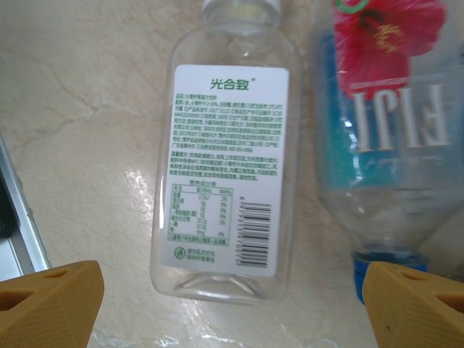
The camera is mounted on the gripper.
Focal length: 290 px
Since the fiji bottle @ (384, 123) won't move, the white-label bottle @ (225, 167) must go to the right in the image to meet it.
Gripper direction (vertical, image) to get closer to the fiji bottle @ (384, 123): up.
